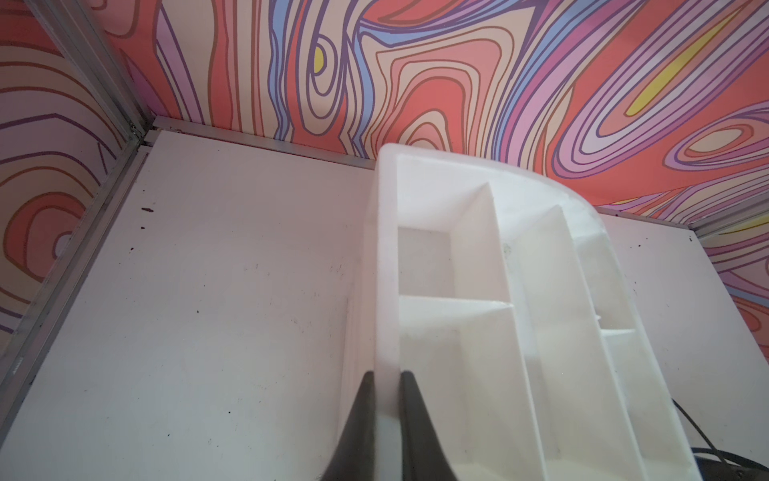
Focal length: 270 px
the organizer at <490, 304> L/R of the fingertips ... Right.
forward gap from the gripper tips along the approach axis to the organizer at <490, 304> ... 3.5 centimetres.
